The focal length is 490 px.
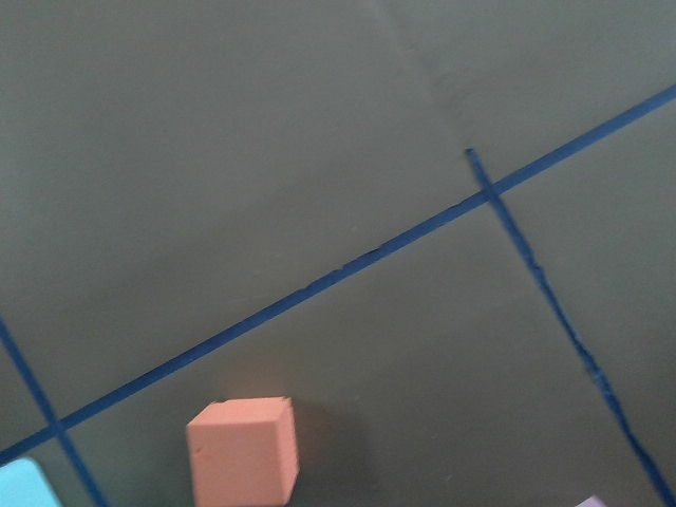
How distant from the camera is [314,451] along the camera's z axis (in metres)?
0.387

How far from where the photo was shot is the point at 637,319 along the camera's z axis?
37.7 cm

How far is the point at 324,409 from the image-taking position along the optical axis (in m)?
0.387

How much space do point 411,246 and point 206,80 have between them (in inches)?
8.19

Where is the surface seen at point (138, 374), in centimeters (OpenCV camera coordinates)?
(-15.9, 9.4, 39.2)

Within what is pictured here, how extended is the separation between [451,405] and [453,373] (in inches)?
0.98

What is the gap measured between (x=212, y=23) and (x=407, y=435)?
35.8 cm

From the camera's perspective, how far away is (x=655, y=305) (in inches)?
14.84

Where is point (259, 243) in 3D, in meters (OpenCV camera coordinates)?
(-0.063, -0.010, 0.388)

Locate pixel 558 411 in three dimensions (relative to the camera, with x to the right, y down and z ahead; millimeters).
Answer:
(170, 120, 380)

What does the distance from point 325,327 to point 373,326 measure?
3.7 cm

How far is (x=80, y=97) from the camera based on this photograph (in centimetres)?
39.2

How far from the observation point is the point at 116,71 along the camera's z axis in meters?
0.391

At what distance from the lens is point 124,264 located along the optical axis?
392mm

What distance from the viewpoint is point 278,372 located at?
1.274 ft

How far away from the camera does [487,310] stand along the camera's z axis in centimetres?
38.2

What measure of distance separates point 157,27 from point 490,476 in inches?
17.32

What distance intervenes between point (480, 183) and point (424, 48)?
114 millimetres
